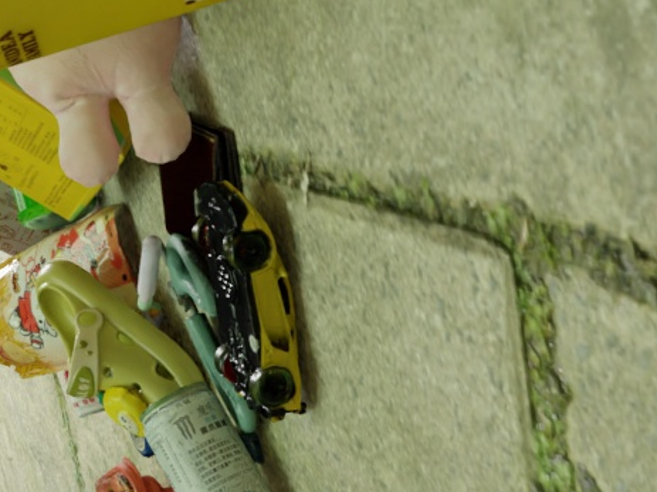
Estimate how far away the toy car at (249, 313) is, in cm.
78.2
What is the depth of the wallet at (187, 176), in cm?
86.1
